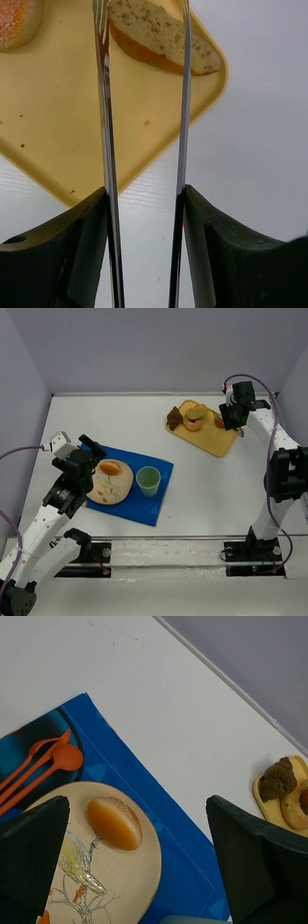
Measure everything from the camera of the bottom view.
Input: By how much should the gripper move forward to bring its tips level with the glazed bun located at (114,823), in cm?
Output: 6.2 cm.
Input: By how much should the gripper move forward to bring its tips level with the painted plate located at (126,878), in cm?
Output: 1.8 cm.
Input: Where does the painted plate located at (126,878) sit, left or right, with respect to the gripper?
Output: Left.
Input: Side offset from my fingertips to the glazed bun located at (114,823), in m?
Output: Left: 0.033 m.
